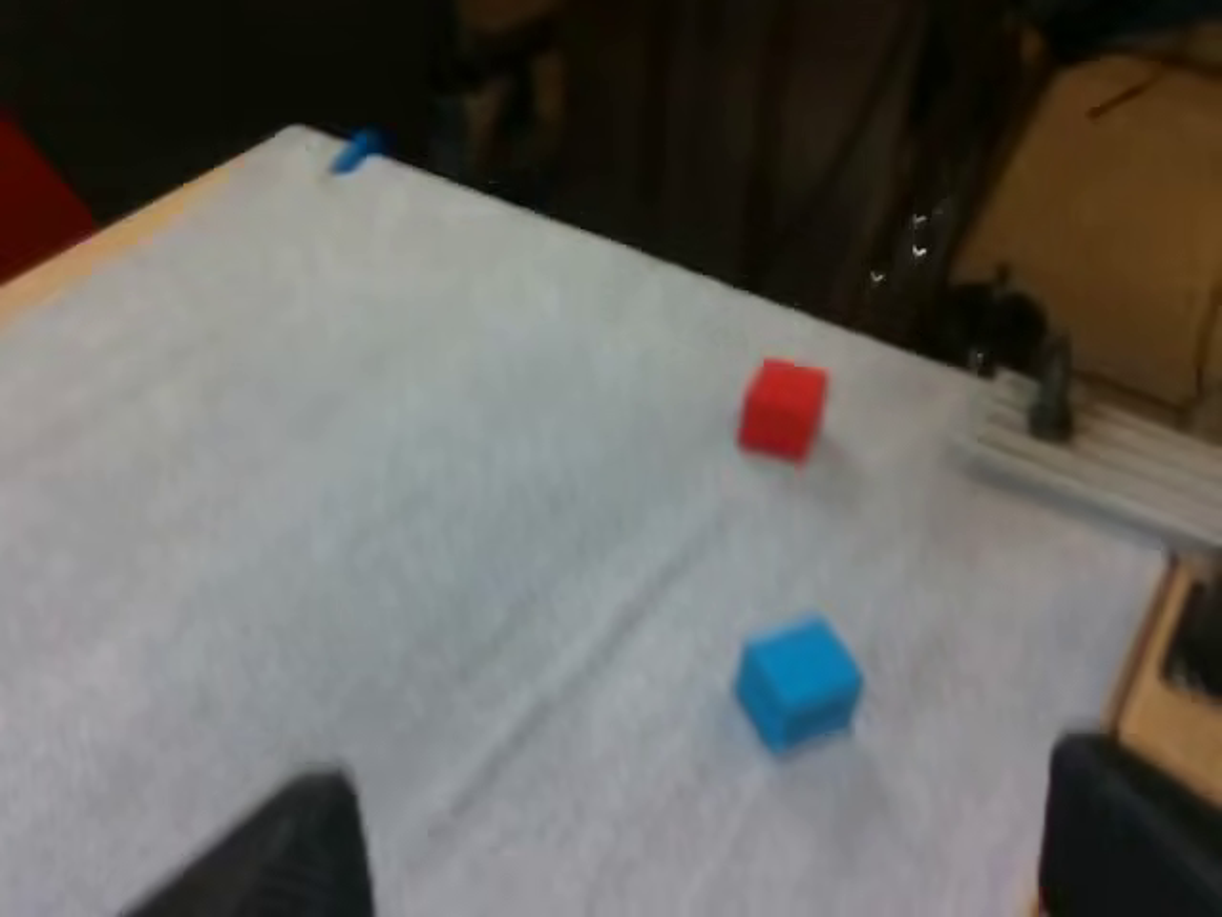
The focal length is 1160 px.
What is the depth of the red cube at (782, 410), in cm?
66.5
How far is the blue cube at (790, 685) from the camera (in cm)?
54.1
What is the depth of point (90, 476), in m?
0.636
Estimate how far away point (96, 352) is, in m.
0.715
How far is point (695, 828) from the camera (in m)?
0.496
